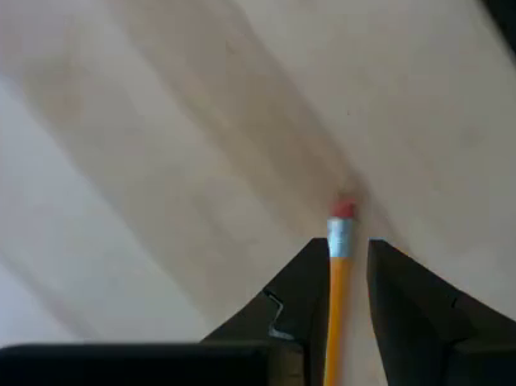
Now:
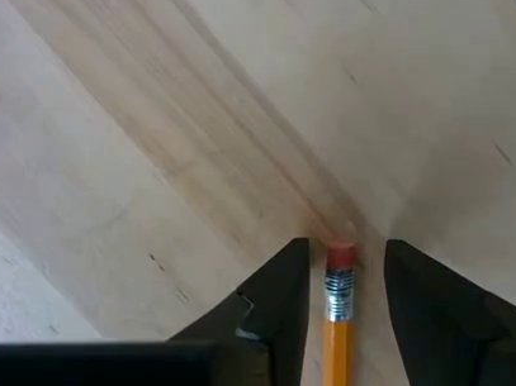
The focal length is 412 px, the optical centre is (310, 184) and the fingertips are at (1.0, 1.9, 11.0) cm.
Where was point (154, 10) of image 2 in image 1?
[210, 9]
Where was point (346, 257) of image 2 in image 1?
[345, 211]
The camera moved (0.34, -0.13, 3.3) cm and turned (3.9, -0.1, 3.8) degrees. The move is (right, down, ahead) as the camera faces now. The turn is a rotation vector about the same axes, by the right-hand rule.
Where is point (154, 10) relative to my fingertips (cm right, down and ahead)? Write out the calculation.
In image 1: (210, 9)
Lens distortion: small
Without the rotation = (210, 9) rotated by (-3.9, 0.1, -3.8) degrees = (203, 48)
Disparity in x = 203 - 154 = 49 px
Pixels from centre = 203 - 310 = -107 px
Depth = (focal length * move right - pixels from centre * move ahead) / disparity = (412 * 0.34 - (-107) * 3.3) / 49 = (140.08 - (-353.1)) / 49 = 493.18 / 49 = 10.1 cm
Right of the camera = (x - centre x) * depth / focal length = (154 - 310) * 10.1 / 412 = -3.8 cm
Down from the camera = (y - centre y) * depth / focal length = (10 - 184) * 10.1 / 412 = -4.3 cm
Offset = (right, down, depth) - fingertips = (-3.8, -4.3, 10.1) - (1.0, 1.9, 11.0) = (-4.8, -6.2, -0.9) cm
Between the fingers? no
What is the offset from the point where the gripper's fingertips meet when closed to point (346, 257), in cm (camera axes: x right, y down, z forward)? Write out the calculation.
In image 1: (345, 211)
Lens distortion: small
Without the rotation = (345, 211) rotated by (-3.9, 0.1, -3.8) degrees = (349, 237)
Disparity in y = 237 - 257 = -20 px
Pixels from centre = 237 - 184 = 53 px
Depth = (focal length * move down - pixels from centre * move ahead) / disparity = (412 * (-0.13) - 53 * 3.3) / (-20) = (-53.56 - 174.9) / (-20) = -228.46 / (-20) = 11.4 cm
Right of the camera = (x - centre x) * depth / focal length = (346 - 310) * 11.4 / 412 = 1.0 cm
Down from the camera = (y - centre y) * depth / focal length = (257 - 184) * 11.4 / 412 = 2.0 cm
Offset = (right, down, depth) - fingertips = (1.0, 2.0, 11.4) - (1.0, 1.9, 11.0) = (0.0, 0.1, 0.4) cm
Between the fingers? yes
